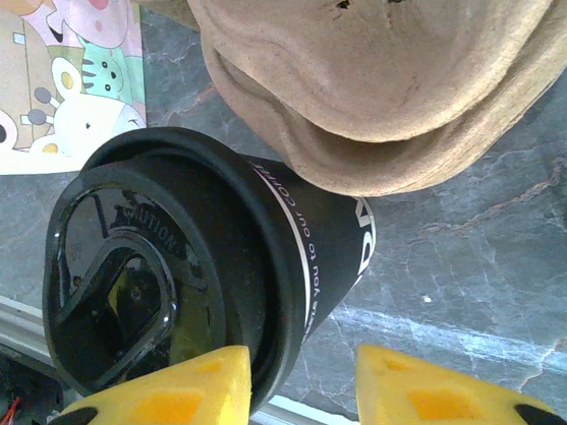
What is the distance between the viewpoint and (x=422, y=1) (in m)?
0.114

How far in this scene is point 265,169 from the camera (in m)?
0.115

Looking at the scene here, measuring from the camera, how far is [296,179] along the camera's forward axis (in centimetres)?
12.7

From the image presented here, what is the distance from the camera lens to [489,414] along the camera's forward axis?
0.196 feet

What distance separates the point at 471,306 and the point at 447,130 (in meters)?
0.107

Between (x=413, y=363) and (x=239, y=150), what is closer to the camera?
(x=413, y=363)

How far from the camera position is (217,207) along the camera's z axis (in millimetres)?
97

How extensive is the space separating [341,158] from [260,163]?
0.98 inches

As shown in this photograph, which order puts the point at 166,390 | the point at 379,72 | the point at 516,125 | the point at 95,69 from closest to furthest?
the point at 166,390, the point at 379,72, the point at 516,125, the point at 95,69

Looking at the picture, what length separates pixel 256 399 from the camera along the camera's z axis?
101 millimetres

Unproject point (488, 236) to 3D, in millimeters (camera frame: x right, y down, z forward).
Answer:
(90, 11, 170)

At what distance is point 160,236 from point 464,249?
0.137 metres

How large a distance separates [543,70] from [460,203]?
88 mm

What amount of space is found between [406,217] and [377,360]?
0.391 feet

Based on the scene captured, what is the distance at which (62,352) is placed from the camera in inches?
4.61

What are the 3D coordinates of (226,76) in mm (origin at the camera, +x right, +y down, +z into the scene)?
(-20, -47, 138)

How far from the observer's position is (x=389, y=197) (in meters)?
0.192

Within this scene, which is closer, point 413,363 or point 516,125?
point 413,363

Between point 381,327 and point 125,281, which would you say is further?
point 381,327

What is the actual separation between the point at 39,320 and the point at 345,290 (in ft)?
1.120

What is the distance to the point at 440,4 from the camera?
111 millimetres

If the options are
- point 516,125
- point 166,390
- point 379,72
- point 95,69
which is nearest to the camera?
point 166,390

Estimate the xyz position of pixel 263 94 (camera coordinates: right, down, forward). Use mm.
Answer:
(-7, -39, 133)
